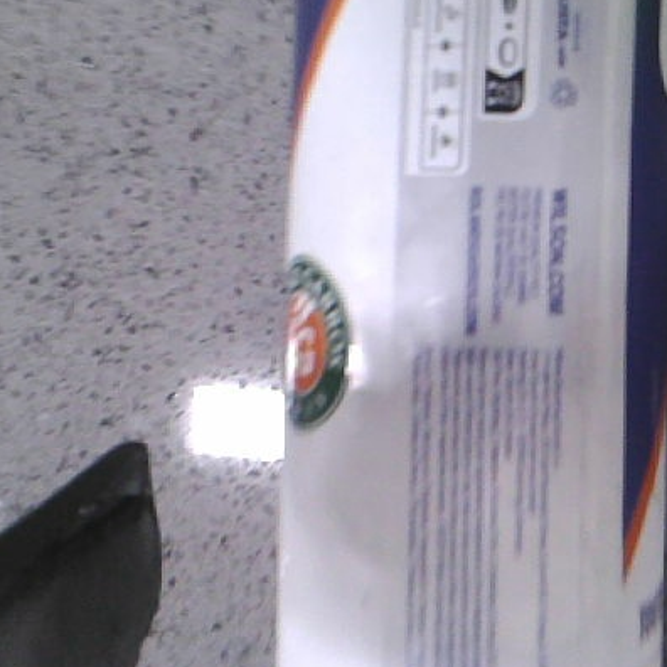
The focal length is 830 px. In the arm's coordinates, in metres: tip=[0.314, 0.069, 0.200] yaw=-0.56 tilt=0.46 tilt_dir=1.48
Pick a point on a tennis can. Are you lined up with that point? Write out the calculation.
Tennis can: at (477, 287)
Where the gripper would land: (433, 494)
Error right in the picture ~ 0.008 m
Error up in the picture ~ 0.029 m
Picture right, in the arm's axes = (cos(yaw), sin(yaw)) = (cos(-0.56), sin(-0.56)) = (0.847, -0.531)
Picture up, in the arm's axes = (-sin(yaw), cos(yaw)) = (0.531, 0.847)
Move = error right * picture right + error up * picture up = 0.008 * (0.847, -0.531) + 0.029 * (0.531, 0.847) = (0.022, 0.020) m
New position = tip + move = (0.314, 0.069) + (0.022, 0.020) = (0.336, 0.089) m
Length of the move = sqrt(0.022**2 + 0.020**2) = 0.030 m
Lined up (within 0.02 m)? 0.030 >= 0.02, so no
